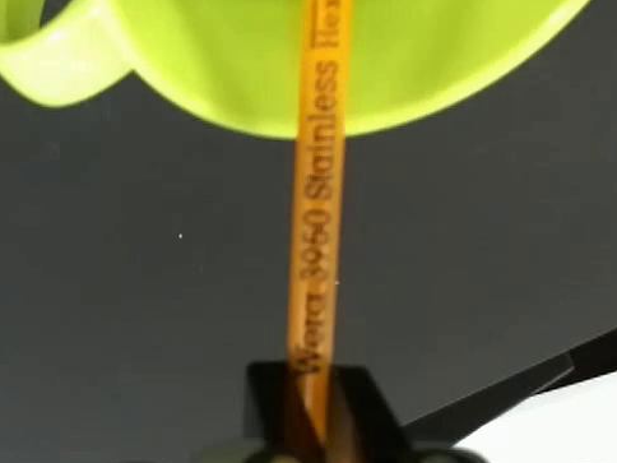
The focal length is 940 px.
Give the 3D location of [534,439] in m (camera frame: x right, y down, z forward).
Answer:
(0.255, 0.240, 1.116)

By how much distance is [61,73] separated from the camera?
0.591 feet

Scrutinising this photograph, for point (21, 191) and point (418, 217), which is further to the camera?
point (418, 217)

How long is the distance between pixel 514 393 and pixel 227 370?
403 mm

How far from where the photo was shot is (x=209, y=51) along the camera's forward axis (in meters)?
0.17

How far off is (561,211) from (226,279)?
128mm

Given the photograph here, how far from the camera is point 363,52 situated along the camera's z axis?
183mm

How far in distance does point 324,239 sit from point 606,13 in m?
0.18

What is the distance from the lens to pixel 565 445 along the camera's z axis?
43.88 inches

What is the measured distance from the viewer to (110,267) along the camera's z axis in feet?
1.15

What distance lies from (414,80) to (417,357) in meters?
0.27

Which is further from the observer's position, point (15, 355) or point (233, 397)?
point (233, 397)

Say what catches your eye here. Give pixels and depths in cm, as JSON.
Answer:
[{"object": "mug", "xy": [205, 47], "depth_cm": 17.4}]

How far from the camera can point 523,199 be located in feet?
1.20

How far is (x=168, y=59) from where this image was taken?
165mm

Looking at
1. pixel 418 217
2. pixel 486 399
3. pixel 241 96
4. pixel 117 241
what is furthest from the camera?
pixel 486 399

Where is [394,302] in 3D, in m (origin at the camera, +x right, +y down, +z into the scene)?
(0.035, 0.030, 0.401)

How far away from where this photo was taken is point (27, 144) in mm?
295
